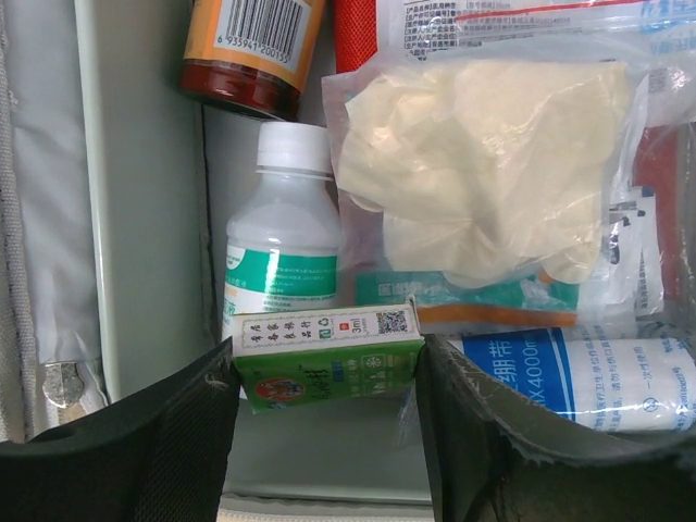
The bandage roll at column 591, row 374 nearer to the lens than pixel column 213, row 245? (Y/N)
Y
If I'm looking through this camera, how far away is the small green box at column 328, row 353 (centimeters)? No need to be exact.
I'd say 12 cm.
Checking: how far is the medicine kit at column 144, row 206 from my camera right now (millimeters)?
154 mm.
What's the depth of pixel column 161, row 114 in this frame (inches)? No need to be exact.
I'd say 7 in.
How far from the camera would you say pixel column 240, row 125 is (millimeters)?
Looks like 198 mm.
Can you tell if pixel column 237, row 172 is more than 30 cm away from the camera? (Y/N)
N
